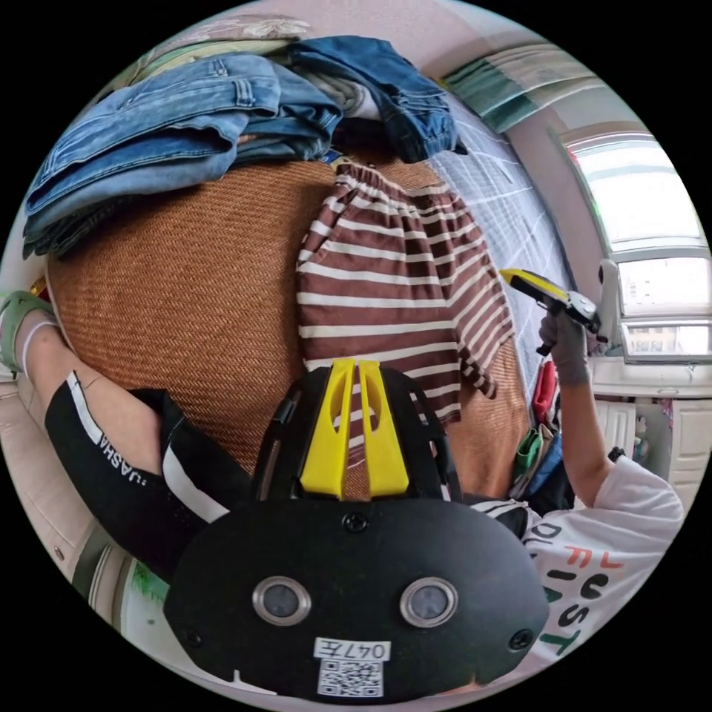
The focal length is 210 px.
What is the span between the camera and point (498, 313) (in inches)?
21.13

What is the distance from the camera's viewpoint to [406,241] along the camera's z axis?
33.4 centimetres

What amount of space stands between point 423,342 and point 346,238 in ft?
0.710

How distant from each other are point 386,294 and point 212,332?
25.6 centimetres

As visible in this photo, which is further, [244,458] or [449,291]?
[449,291]

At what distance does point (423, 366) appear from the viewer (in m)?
0.358

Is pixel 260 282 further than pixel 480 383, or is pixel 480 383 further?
pixel 480 383

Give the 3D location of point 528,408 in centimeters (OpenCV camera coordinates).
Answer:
(73.9, 20.7, 71.0)

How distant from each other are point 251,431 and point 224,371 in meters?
0.082

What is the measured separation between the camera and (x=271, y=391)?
0.250 m

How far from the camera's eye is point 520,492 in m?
0.630

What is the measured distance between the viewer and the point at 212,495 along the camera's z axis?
0.151 meters

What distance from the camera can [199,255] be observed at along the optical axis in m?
0.195

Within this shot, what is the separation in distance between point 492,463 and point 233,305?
0.804 m

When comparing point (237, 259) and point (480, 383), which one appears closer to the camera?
point (237, 259)

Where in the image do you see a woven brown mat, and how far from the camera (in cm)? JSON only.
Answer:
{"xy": [186, 311], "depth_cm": 19.5}

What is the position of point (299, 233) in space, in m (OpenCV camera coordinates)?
(-0.083, -0.179, 0.255)

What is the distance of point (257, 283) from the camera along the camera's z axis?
0.779 ft
